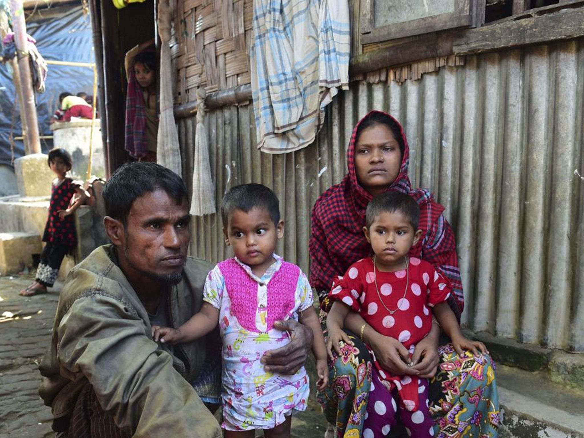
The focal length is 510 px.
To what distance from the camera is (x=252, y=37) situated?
3607mm

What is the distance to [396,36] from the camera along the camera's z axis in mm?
2643

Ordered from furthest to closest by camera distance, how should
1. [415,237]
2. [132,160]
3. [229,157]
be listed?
[132,160]
[229,157]
[415,237]

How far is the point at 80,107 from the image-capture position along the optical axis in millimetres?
12195

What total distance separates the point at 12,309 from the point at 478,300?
5185 millimetres

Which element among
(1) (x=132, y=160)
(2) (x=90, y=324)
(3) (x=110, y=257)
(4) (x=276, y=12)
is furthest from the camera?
(1) (x=132, y=160)

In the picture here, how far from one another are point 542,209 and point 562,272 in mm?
305

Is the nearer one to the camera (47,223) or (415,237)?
(415,237)

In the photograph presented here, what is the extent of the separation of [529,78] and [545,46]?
0.15 metres

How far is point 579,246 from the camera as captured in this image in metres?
2.32

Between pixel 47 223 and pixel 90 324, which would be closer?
pixel 90 324

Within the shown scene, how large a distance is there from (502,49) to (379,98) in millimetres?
795

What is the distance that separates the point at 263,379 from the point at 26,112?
10.4 m

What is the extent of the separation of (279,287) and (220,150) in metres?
2.58

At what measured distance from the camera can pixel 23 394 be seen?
341 cm

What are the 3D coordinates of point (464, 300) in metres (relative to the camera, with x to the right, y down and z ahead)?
(0.90, 0.43, 2.68)

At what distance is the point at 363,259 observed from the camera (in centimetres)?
249

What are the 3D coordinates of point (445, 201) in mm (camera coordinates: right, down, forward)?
(838, -94, 2795)

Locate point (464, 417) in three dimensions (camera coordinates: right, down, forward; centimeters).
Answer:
(70, 81, 210)

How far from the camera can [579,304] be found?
2.34 metres

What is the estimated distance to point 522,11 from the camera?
2420 millimetres

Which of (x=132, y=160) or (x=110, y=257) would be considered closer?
(x=110, y=257)

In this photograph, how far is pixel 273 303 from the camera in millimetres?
2146
